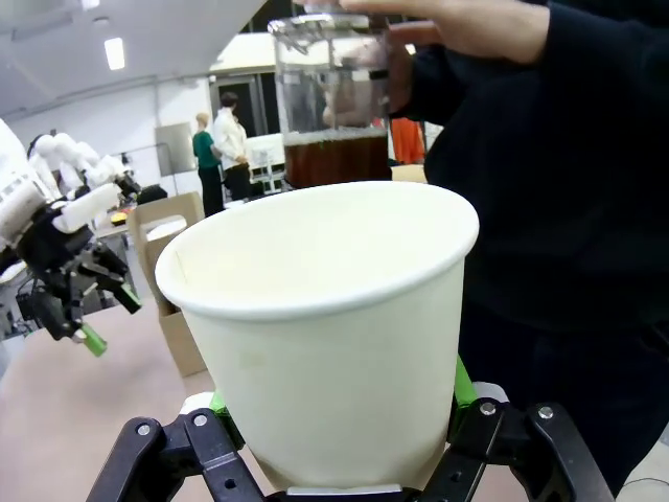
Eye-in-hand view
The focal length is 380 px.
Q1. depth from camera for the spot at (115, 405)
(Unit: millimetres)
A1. 411 millimetres

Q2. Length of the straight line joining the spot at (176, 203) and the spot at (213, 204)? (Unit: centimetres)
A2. 402.2 centimetres

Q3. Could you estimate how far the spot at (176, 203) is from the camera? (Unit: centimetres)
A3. 50.1 centimetres

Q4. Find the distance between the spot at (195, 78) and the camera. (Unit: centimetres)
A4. 563.0 centimetres

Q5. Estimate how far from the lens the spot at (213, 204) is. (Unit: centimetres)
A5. 429.8 centimetres

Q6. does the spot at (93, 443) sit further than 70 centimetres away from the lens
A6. no

